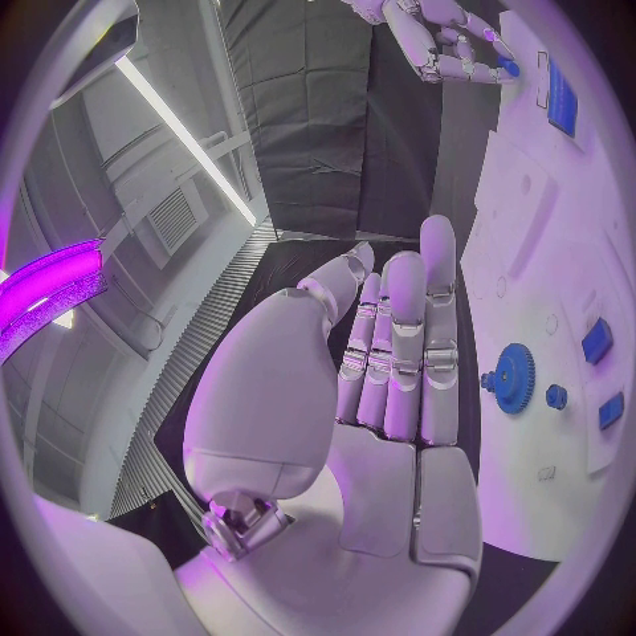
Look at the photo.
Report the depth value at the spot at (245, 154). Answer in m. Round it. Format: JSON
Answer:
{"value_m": 2.17}
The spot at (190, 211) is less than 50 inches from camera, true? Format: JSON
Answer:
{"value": false}
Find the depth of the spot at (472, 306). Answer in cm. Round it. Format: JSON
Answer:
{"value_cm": 26}
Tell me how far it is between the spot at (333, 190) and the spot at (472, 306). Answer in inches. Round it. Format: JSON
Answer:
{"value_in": 44}
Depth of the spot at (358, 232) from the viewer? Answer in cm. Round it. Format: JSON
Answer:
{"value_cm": 135}
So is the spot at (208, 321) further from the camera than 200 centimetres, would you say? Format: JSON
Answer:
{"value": false}
